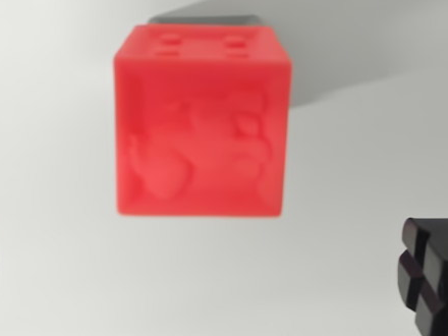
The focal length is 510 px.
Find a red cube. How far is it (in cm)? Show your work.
Position in the image: (203, 91)
Edges: (116, 118), (286, 120)
Size in the image = √((286 − 116)² + (120 − 118)²) = 170 px
Real size ≈ 5.1 cm
Depth = focal length × real size / size in the image = 510 × 5.1 / 170 = 15.3 cm
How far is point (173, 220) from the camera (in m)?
0.283
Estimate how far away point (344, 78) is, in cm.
26.0
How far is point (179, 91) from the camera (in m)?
0.153
